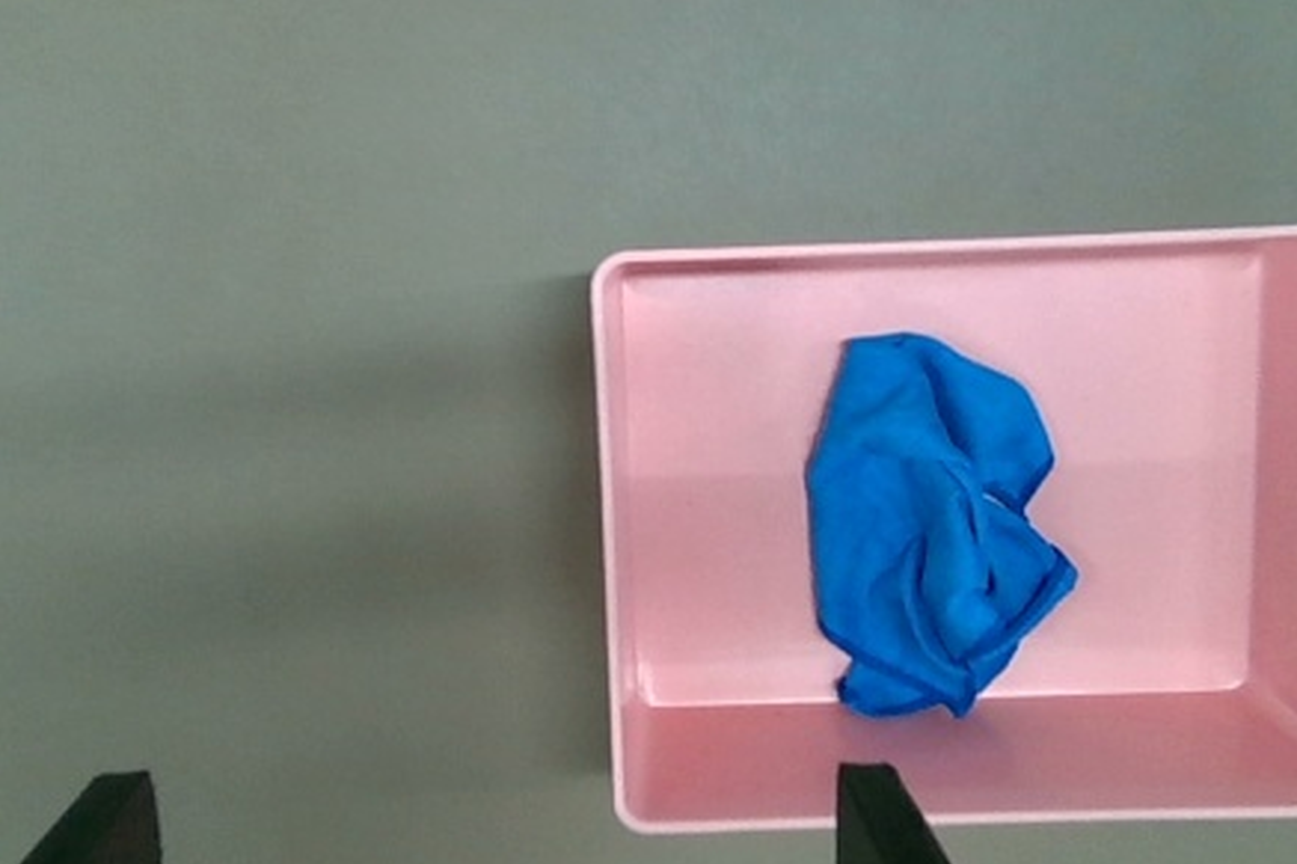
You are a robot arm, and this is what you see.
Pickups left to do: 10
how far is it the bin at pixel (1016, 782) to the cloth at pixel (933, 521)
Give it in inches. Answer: 4.5
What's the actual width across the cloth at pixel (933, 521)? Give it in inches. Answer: 3.8
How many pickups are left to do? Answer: 10 pickups
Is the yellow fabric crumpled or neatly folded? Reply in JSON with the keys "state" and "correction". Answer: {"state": "crumpled", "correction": "The fabric is blue, not yellow."}
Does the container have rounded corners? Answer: Yes, it does.
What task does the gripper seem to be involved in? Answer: Moving a cloth into or out of a bin
